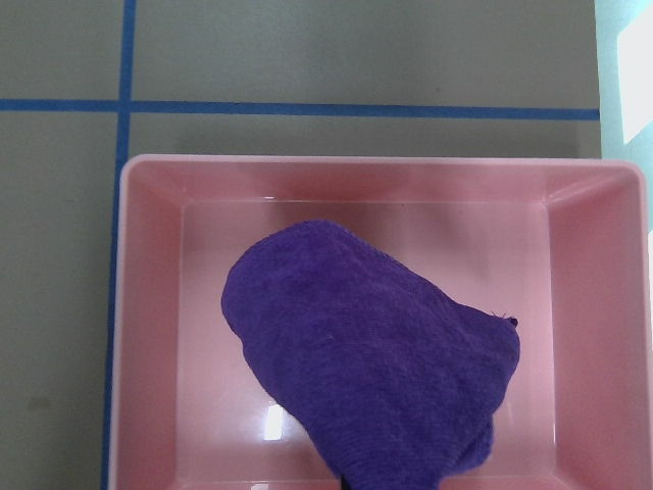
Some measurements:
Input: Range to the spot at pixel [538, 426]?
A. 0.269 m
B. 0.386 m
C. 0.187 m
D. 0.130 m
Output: B
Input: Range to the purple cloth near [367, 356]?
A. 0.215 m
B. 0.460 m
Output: A
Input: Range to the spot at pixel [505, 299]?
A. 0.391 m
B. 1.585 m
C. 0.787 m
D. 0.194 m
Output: A
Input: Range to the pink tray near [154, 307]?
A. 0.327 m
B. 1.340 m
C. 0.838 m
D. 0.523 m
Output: A
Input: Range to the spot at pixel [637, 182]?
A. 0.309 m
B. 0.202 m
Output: A
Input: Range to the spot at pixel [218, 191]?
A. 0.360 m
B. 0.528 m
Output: A
